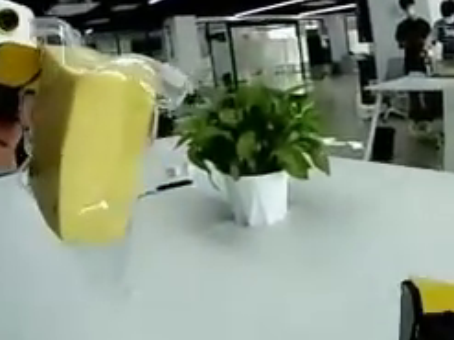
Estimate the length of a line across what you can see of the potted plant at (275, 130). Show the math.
Actual span ≈ 26.3 cm
Opposite edges: (218, 176), (311, 103)
Apparent span = √((311 − 218)² + (176 − 103)²) = 118 px
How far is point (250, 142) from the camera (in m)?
0.74
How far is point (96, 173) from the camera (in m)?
0.16
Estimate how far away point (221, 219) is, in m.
0.93
